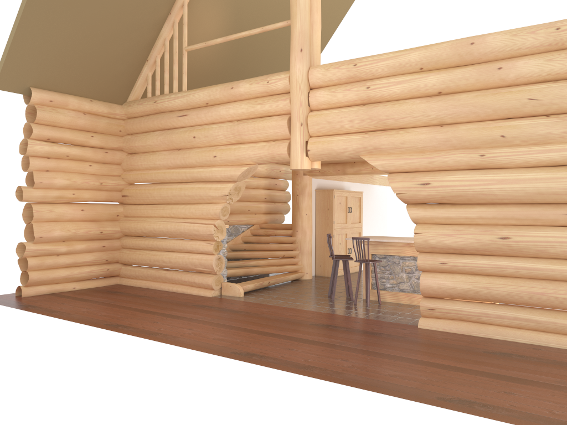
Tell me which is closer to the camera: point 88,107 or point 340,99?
point 340,99

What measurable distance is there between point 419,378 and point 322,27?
12252mm

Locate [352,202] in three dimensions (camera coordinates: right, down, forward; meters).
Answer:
(2.04, -0.30, 14.43)

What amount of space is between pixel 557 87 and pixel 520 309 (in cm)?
314

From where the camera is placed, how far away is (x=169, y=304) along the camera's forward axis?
31.1 feet

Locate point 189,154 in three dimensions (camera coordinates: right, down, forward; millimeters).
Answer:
(-2062, -1264, 10723)

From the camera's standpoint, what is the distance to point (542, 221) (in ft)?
22.7

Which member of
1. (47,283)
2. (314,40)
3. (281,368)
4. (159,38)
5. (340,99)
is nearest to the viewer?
(281,368)

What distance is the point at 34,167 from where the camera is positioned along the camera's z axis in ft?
33.8

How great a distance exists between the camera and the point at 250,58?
1392cm

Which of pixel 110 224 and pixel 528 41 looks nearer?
pixel 528 41

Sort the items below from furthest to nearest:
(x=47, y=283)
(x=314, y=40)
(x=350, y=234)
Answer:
(x=350, y=234)
(x=47, y=283)
(x=314, y=40)

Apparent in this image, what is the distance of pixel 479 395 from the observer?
4.91m

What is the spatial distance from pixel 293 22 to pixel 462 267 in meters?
5.27

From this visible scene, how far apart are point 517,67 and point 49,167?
918 cm

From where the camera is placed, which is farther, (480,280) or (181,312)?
(181,312)

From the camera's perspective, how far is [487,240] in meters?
7.18

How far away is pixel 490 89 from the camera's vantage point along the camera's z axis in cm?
732

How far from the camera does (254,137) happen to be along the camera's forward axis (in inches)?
384

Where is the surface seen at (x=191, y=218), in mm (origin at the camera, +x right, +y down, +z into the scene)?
(-2035, 129, 10905)

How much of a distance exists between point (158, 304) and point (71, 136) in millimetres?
4364

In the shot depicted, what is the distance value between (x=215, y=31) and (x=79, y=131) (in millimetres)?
4201

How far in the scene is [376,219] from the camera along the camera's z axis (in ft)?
56.4
